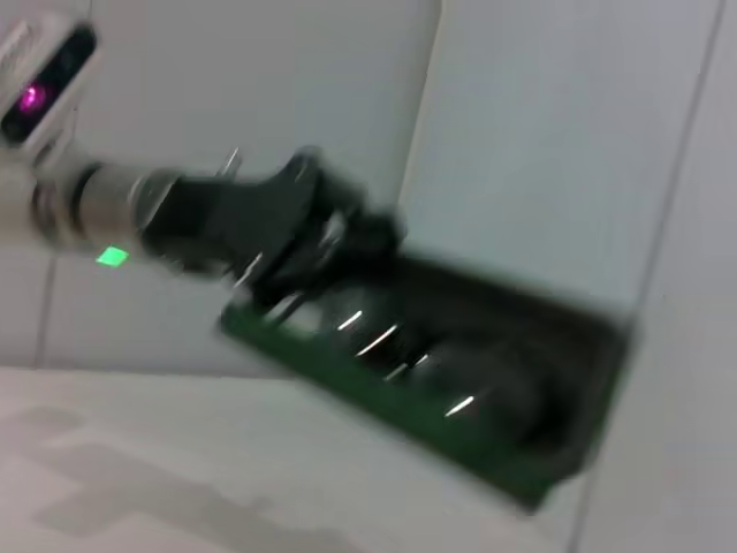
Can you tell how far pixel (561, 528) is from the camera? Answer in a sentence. The camera is separated from pixel (561, 528) by 0.599m.
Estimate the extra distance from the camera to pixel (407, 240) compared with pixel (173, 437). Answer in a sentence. The distance from the camera to pixel (407, 240) exceeds that to pixel (173, 437) by 0.218m.
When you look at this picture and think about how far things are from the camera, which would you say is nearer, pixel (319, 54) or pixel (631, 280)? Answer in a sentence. Between pixel (319, 54) and pixel (631, 280), the lens is nearest to pixel (631, 280).
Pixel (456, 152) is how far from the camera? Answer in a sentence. Pixel (456, 152) has a depth from the camera of 0.790m.
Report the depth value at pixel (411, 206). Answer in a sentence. Measured from the camera, pixel (411, 206) is 0.860m away.
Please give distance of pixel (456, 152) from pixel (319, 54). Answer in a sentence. The 3D distance between pixel (456, 152) and pixel (319, 54) comes to 0.194m.
